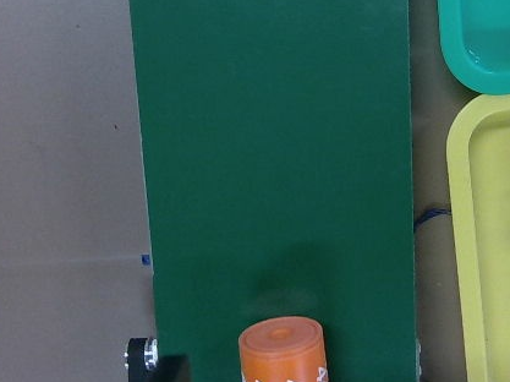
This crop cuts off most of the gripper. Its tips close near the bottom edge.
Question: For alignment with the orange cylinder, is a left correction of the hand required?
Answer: yep

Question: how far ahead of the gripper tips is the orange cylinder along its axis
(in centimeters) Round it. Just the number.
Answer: 11

